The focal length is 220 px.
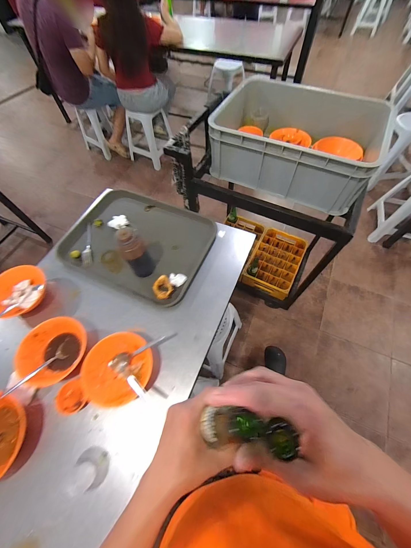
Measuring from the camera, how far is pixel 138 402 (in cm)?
50.2

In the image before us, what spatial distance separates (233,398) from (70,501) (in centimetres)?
50.0

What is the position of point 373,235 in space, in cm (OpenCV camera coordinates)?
(130.2, -29.9, 167.4)

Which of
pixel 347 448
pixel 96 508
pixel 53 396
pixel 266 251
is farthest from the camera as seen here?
pixel 266 251

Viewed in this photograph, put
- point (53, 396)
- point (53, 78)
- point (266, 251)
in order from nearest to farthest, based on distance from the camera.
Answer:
point (53, 396) < point (266, 251) < point (53, 78)

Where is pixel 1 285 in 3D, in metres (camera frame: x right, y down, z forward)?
(-0.578, 0.031, 0.614)

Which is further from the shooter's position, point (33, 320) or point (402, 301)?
point (402, 301)

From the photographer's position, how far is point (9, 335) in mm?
611

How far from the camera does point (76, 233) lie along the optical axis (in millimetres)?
746

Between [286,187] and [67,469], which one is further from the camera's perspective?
[286,187]

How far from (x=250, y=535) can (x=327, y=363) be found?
133.2 centimetres

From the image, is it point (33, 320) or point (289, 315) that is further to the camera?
point (289, 315)

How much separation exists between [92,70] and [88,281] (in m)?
2.221

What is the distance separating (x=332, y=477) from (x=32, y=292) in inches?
30.21

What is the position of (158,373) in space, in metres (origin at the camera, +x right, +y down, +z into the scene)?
(-0.116, 0.248, 0.537)

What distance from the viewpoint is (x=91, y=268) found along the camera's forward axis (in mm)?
678

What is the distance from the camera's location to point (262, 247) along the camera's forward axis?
4.710ft

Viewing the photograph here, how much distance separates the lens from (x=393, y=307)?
1.478m

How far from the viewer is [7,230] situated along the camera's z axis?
2.086 m

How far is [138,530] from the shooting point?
0.774 feet

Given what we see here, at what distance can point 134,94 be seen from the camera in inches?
70.48

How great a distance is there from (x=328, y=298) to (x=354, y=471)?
59.77 inches

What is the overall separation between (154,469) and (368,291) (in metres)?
1.728
